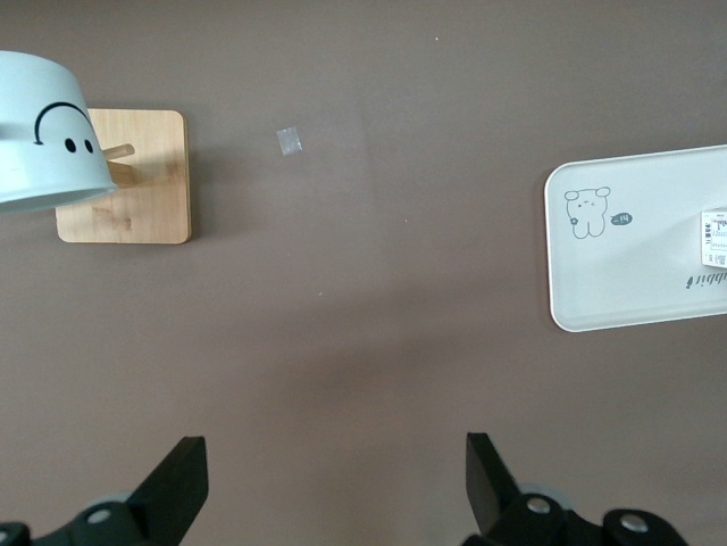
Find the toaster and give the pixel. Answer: I can't see the toaster here.
cup visible? Answer: Yes
Any idea how far the spot at column 152, row 27 is from the rack at column 142, row 193, in millimetres? Answer: I get 196 mm.
Can the camera see the tray right now? Answer: Yes
Camera-to-spot at column 84, row 160 range, in millimetres? Answer: Somewhere near 295 mm.
